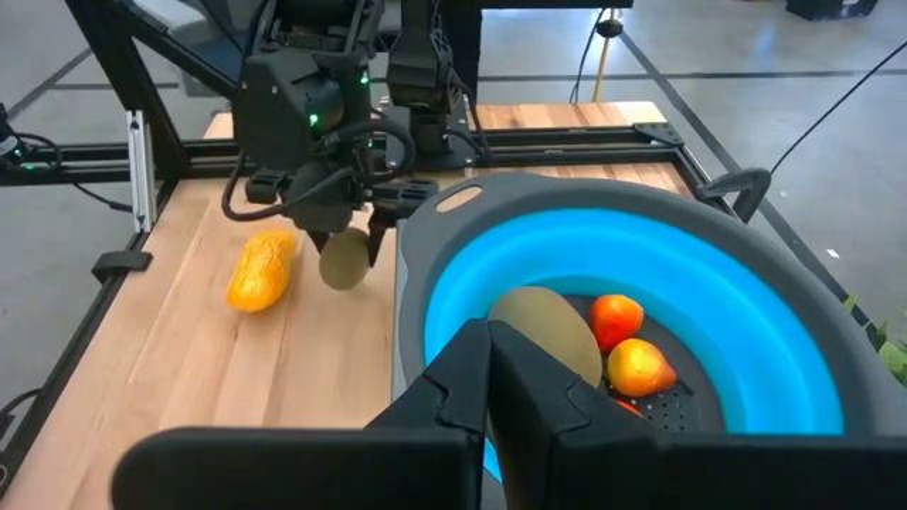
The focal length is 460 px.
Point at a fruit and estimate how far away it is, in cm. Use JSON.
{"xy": [641, 373], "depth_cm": 25.4}
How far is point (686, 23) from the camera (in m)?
3.35
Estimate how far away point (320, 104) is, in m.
0.32
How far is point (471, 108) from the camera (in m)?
0.68
